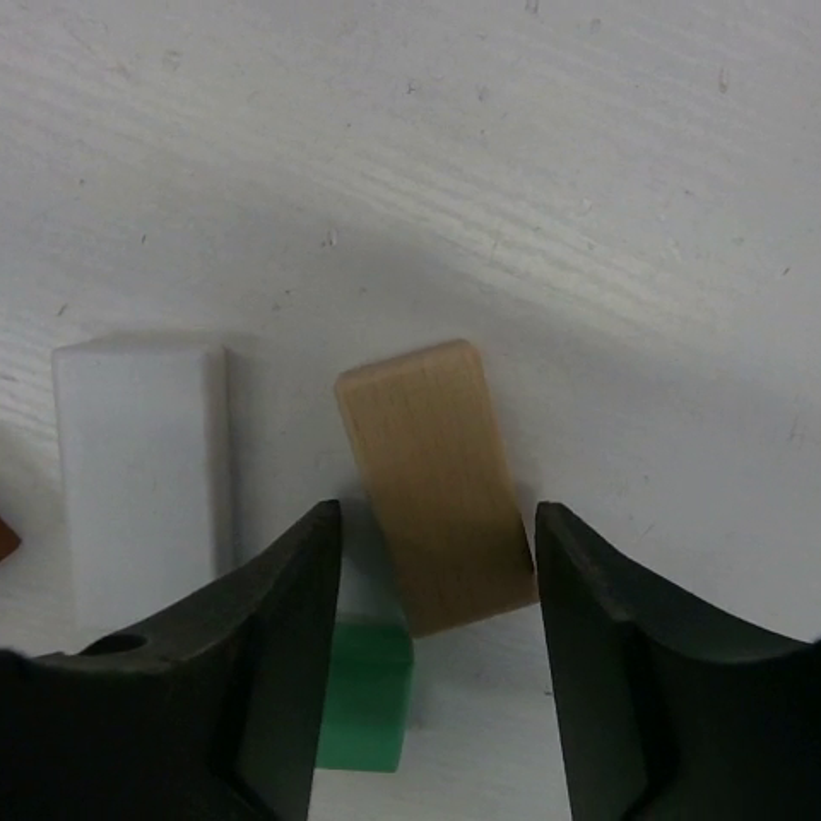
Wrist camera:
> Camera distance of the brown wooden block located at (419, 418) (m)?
0.139 meters
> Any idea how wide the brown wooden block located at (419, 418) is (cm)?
2.9 centimeters
